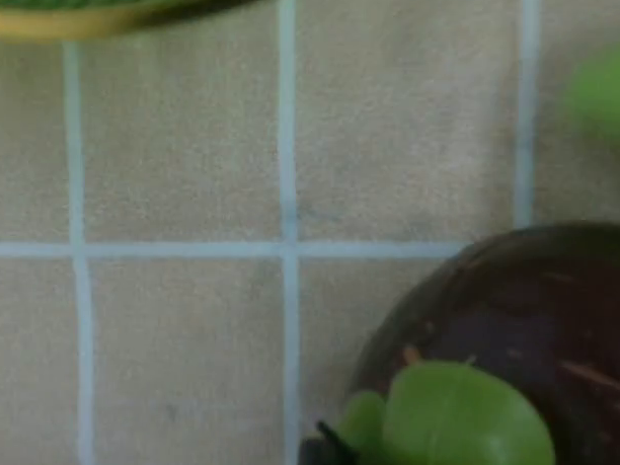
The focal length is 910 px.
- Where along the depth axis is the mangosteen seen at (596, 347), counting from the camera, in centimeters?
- 10.4cm
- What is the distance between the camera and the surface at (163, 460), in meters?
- 0.173m
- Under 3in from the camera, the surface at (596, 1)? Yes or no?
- No
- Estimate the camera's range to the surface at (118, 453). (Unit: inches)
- 6.9in
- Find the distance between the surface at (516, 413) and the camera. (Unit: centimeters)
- 9.7cm
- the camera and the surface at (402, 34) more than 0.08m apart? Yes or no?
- Yes
